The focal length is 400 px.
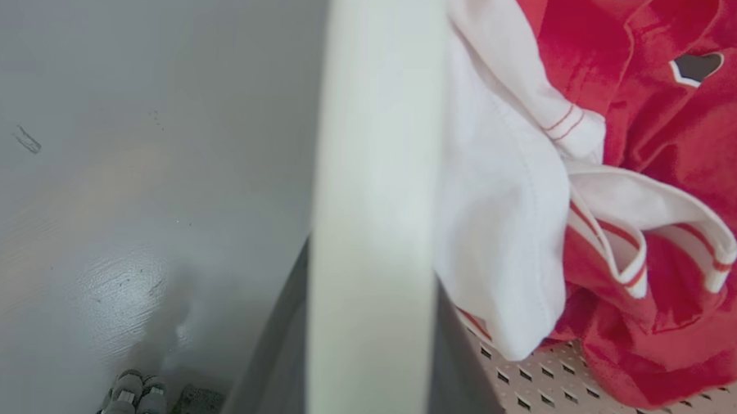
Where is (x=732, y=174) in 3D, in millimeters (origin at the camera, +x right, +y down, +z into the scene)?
(162, -14, 179)

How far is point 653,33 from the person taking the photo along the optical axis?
0.543 feet

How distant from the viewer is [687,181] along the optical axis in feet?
0.585

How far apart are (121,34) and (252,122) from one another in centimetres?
12.1

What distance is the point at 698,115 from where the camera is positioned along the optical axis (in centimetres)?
18.0

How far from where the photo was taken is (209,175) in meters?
0.344

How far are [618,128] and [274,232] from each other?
28.4 cm

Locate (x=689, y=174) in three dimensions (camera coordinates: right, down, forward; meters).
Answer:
(0.141, -0.014, 0.179)

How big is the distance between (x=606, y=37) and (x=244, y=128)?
11.00 inches

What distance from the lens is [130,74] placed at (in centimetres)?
30.4

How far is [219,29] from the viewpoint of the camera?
319 mm

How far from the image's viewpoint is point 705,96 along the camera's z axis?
0.181 meters

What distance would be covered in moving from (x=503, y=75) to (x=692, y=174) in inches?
4.60

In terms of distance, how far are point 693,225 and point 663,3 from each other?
0.092m

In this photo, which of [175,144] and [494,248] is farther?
[175,144]

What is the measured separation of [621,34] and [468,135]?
7.5 cm

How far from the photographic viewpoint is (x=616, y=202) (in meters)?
0.141

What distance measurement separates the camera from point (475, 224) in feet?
0.413

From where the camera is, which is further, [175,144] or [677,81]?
[175,144]

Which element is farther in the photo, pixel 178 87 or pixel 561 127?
pixel 178 87

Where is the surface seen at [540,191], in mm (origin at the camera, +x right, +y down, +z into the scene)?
(55, -5, 132)

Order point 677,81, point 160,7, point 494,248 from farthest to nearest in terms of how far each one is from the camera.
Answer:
point 160,7
point 677,81
point 494,248

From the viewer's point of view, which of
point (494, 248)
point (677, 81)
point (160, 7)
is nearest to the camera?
point (494, 248)
